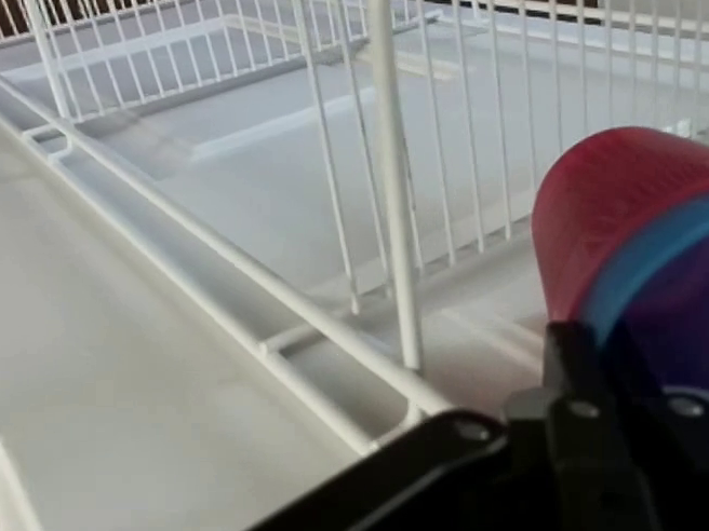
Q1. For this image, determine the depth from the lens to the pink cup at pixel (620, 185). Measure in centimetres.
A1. about 18.3 centimetres

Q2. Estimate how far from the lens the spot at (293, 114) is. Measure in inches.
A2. about 19.7 inches

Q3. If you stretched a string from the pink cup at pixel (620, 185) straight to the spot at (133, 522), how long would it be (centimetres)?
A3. about 15.9 centimetres

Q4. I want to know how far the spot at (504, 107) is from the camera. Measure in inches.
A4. about 17.3 inches

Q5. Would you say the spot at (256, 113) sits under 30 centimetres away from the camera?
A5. no

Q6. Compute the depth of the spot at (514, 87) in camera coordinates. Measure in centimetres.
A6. about 46.2 centimetres

